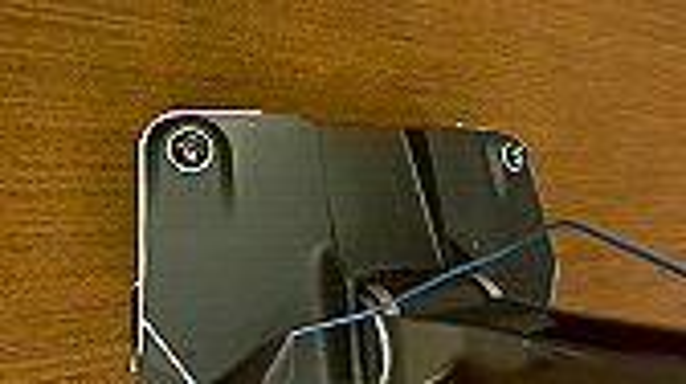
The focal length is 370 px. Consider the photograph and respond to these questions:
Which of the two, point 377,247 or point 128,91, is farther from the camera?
point 128,91

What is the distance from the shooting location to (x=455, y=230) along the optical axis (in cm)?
57.9

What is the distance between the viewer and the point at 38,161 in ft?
2.07

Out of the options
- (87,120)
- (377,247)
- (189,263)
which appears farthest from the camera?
(87,120)

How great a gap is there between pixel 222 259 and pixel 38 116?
48.3 centimetres

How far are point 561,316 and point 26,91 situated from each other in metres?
0.85

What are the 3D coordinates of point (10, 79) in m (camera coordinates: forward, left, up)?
(0.620, 0.557, 0.189)

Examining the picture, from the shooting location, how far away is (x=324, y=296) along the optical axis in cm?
45.3

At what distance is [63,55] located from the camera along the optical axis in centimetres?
65.7

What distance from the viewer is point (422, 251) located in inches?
22.79

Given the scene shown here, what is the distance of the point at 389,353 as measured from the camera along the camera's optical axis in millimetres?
388

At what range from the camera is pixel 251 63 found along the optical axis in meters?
0.80

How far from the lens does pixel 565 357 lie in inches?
8.64

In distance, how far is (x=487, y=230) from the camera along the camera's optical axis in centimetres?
60.8

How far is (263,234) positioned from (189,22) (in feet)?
1.75

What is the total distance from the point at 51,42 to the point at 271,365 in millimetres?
812

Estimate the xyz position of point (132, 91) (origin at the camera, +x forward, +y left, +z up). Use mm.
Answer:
(694, 394, 188)

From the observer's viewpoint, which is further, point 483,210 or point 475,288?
point 483,210

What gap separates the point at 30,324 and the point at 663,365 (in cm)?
79.8

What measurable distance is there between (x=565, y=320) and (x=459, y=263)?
0.24m

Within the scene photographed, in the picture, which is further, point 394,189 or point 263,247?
point 394,189

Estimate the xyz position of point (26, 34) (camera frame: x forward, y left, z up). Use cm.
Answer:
(65.1, 55.7, 27.8)

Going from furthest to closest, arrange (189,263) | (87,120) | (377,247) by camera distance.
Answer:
(87,120) > (377,247) > (189,263)
